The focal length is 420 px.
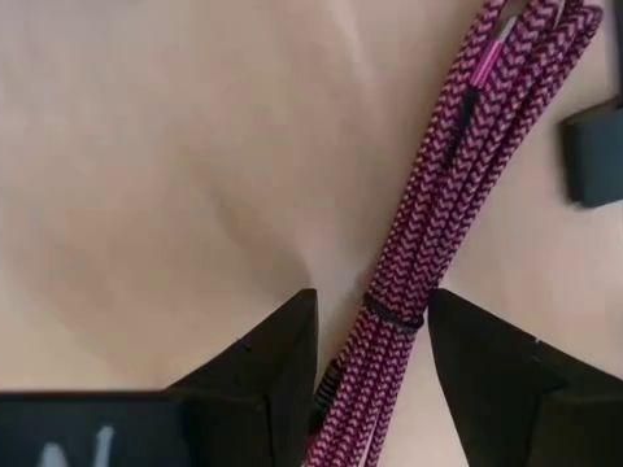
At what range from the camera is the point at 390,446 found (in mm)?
150

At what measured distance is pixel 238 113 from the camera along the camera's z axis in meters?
0.10

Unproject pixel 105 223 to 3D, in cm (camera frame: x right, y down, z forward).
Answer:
(-4.8, -0.2, 10.2)

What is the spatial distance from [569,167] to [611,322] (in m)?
0.07

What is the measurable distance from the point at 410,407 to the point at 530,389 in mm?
94

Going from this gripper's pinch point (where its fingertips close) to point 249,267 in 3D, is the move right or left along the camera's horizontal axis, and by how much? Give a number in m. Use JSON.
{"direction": "left", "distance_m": 0.033}

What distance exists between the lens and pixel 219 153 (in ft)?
0.33

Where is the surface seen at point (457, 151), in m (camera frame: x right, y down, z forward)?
(0.037, -0.021, 0.103)

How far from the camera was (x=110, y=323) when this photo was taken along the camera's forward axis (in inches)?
4.42

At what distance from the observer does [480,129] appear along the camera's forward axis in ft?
0.33

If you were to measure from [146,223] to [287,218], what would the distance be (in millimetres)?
34

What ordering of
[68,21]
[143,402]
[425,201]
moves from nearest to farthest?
[143,402], [68,21], [425,201]

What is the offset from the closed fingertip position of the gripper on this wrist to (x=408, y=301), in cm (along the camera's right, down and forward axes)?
(0.9, -0.2, 0.5)

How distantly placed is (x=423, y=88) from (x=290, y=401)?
7.8cm

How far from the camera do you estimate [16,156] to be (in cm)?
9.3

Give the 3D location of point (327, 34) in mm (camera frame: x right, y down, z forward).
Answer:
(4, -45, 94)

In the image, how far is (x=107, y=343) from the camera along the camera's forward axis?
0.11 m

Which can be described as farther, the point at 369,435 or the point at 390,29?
the point at 369,435

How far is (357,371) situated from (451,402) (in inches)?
1.34

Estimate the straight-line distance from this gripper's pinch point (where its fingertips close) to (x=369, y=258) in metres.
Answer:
0.02

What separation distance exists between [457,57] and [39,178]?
0.325 ft

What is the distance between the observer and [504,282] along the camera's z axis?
0.13 meters

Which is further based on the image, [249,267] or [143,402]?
[249,267]

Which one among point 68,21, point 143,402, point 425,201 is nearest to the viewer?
point 143,402

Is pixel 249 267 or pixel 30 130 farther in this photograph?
pixel 249 267

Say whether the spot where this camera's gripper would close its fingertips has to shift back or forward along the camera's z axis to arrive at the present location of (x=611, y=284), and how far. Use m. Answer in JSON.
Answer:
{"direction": "forward", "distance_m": 0.032}

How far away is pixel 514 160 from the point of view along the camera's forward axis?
0.11 m
